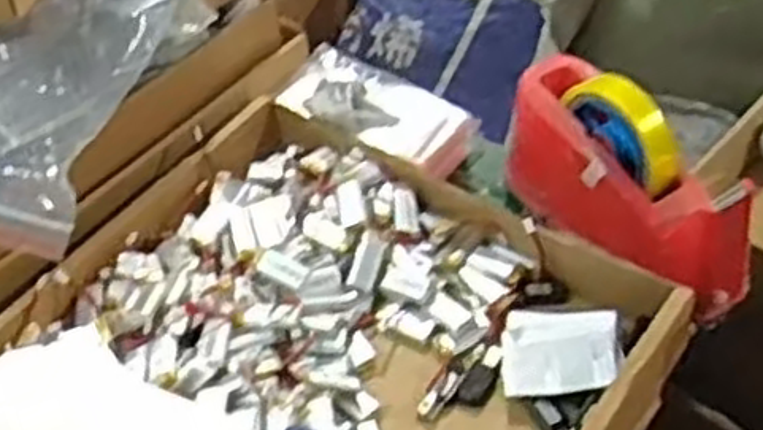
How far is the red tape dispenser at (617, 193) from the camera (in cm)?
74.7
